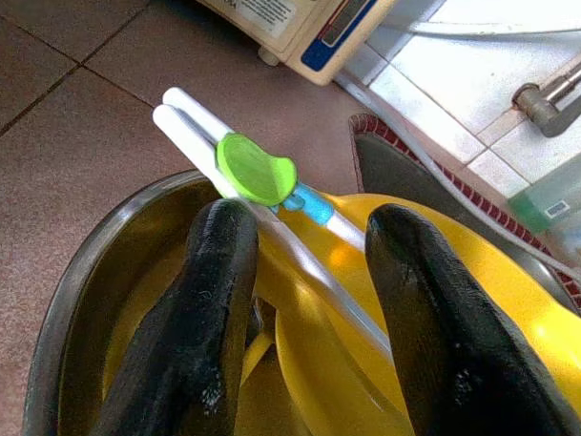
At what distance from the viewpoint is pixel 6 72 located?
0.495 feet

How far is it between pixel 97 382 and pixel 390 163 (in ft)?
1.245

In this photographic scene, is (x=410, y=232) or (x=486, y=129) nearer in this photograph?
(x=410, y=232)

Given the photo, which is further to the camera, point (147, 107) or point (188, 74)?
point (188, 74)

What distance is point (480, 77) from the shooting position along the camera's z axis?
1.476 feet

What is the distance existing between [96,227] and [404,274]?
90 millimetres

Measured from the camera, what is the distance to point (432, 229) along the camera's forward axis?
90 millimetres

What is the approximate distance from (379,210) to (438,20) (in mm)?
394

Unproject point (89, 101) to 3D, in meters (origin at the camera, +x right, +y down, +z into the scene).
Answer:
(-0.089, -0.051, 0.169)

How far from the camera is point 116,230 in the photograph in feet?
0.381

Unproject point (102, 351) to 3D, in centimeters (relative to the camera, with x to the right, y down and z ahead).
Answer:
(-5.1, 3.6, 10.5)

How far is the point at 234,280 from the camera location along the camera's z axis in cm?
7.2

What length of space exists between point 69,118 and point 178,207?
0.066 meters

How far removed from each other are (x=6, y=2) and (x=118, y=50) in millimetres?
48

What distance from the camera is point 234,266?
75 millimetres

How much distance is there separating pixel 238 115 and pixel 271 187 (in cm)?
12.7

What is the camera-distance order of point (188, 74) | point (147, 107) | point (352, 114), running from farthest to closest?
point (352, 114)
point (188, 74)
point (147, 107)

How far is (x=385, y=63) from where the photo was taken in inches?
17.31

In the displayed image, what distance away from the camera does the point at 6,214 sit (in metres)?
0.119

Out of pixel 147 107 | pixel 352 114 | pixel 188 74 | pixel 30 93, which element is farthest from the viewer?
pixel 352 114

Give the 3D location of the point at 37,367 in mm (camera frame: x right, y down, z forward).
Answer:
(-59, 35, 90)

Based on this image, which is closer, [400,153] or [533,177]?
[400,153]

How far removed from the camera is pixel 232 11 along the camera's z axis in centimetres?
24.9
